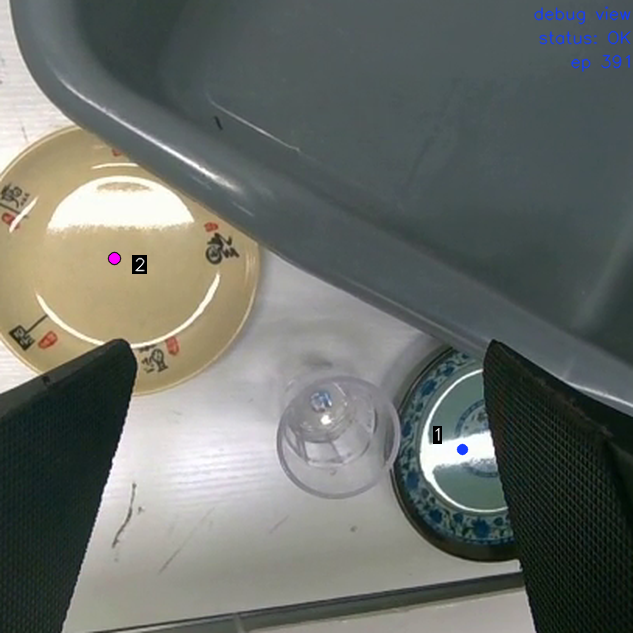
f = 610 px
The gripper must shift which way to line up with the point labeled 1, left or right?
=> Right
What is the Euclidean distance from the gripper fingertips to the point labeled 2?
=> 226 millimetres
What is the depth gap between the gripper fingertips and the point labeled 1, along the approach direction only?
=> 86 millimetres
